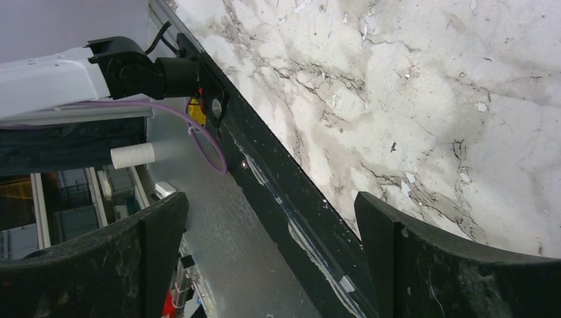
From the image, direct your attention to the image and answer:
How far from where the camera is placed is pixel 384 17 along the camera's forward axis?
209 mm

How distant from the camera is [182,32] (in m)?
0.508

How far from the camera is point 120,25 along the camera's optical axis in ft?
2.057

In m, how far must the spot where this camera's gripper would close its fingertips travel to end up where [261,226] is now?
0.271

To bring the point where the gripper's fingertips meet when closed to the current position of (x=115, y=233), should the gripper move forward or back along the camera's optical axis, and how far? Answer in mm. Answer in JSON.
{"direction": "back", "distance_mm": 59}

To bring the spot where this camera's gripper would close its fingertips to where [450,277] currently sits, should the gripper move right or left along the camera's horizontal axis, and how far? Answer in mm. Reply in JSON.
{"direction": "right", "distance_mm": 46}

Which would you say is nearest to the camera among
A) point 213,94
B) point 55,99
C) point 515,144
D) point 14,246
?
point 515,144

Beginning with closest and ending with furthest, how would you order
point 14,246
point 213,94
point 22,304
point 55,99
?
1. point 22,304
2. point 55,99
3. point 213,94
4. point 14,246

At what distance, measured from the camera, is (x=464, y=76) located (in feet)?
0.575

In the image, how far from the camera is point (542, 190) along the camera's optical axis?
15.5 cm

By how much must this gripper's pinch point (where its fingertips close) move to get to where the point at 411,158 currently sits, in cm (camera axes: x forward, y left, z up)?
(6.4, -10.2, 2.1)

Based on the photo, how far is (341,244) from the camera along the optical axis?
0.290 metres

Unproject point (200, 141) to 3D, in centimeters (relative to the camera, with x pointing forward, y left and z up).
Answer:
(53.4, 15.4, 3.6)

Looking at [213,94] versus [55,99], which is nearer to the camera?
[55,99]

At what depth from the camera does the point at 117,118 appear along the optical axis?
29.25 inches

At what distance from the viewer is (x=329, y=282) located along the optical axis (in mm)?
307

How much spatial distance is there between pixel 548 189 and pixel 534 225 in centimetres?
2.2

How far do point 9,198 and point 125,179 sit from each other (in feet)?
2.287

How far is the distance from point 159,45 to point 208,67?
9.38 inches

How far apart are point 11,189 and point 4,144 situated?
1778mm

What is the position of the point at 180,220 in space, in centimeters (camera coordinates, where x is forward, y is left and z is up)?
(13.8, 4.9, -2.9)

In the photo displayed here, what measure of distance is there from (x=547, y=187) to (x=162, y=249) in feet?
0.647

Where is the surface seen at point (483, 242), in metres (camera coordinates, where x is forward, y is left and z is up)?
(0.183, -0.130, -0.053)

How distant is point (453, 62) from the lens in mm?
178

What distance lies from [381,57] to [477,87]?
71 millimetres

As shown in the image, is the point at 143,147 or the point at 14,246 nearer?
the point at 143,147

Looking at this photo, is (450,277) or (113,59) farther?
(113,59)
